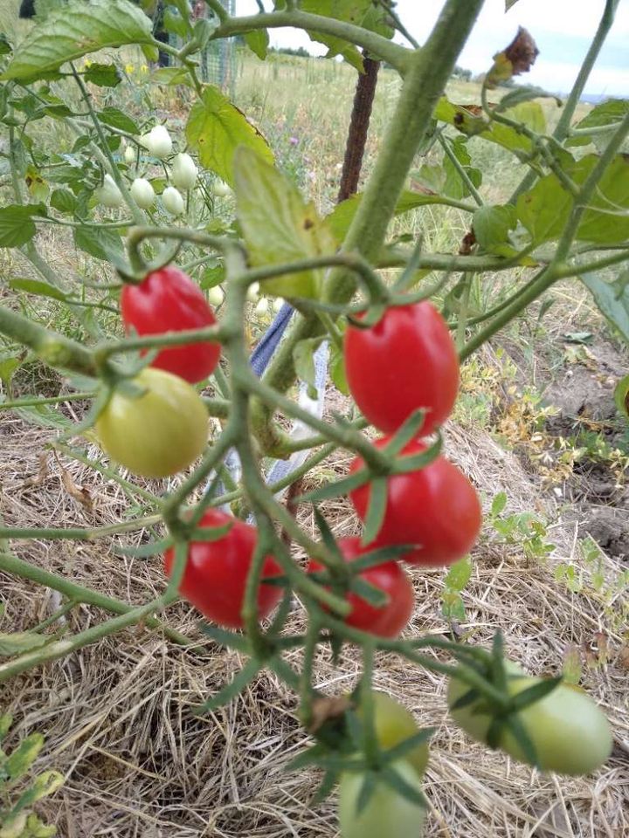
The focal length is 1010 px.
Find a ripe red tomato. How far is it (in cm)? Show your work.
Position in the image: (404, 367)
Edge pixels: (395, 429), (405, 305)
Size in pixels = √((405 − 395)² + (429 − 305)²) = 124 px
Physical size ≈ 3.2 cm
Distance from the camera = focal length × physical size / size in pixels = 1010 × 3.2 / 124 = 26.1 cm
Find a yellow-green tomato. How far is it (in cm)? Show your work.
Position in the image: (545, 726)
Edge pixels: (447, 698), (611, 744)
Size in pixels = √((611 − 447)² + (744 − 698)²) = 170 px
Physical size ≈ 4.3 cm
Distance from the camera = focal length × physical size / size in pixels = 1010 × 4.3 / 170 = 25.5 cm
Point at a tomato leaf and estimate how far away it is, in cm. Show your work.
Position in the image: (278, 224)
Edge pixels: (241, 147), (313, 296)
Size in pixels = √((313 − 241)² + (296 − 147)²) = 165 px
Physical size ≈ 4.4 cm
Distance from the camera = focal length × physical size / size in pixels = 1010 × 4.4 / 165 = 26.9 cm
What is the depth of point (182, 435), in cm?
24.8
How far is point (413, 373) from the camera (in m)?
0.259
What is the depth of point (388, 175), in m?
0.319
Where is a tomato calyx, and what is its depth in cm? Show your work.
Position in the image: (502, 700)
Edge pixels: (474, 663), (541, 766)
Size in pixels = √((541 − 474)² + (766 − 663)²) = 123 px
Physical size ≈ 3.0 cm
Distance from the camera = focal length × physical size / size in pixels = 1010 × 3.0 / 123 = 24.6 cm
